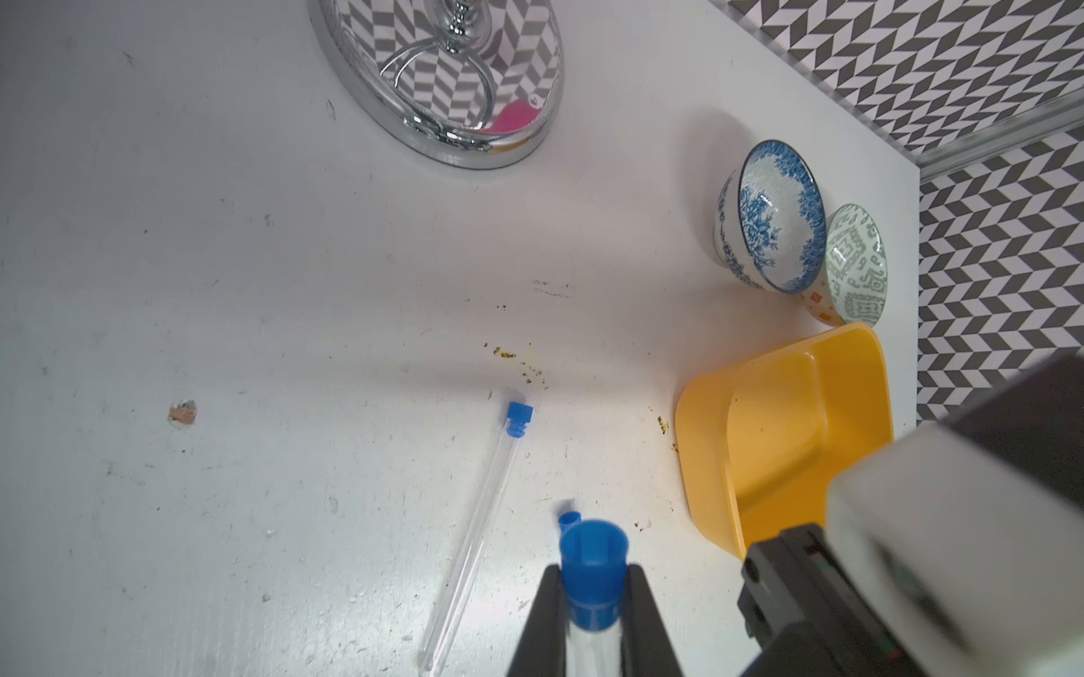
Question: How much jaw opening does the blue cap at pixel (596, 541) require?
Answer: 1.4 cm

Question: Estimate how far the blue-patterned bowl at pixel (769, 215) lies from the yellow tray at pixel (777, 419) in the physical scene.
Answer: 19.8 cm

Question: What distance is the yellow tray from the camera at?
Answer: 40.6 cm

